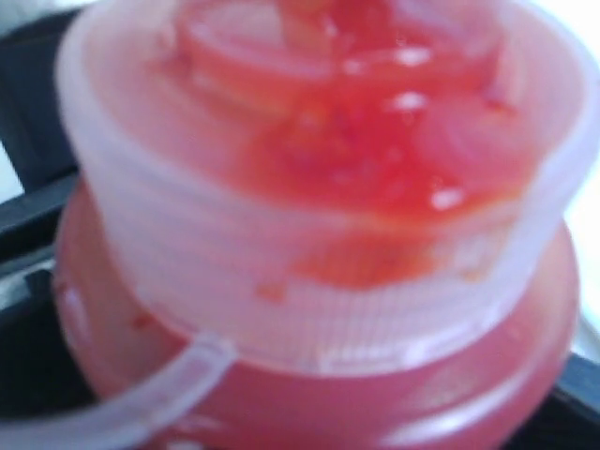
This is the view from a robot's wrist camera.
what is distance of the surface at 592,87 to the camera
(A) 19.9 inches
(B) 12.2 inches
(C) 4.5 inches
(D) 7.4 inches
B

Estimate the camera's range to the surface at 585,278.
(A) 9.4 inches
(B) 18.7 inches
A

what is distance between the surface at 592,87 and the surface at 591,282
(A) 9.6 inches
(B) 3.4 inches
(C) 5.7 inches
C

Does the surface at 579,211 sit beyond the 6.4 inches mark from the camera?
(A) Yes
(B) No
A

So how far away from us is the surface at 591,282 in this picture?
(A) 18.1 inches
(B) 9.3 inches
B

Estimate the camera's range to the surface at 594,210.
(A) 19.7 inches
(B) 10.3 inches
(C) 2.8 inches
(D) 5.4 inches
B

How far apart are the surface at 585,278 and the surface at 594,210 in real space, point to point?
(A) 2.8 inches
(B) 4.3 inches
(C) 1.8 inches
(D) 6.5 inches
C

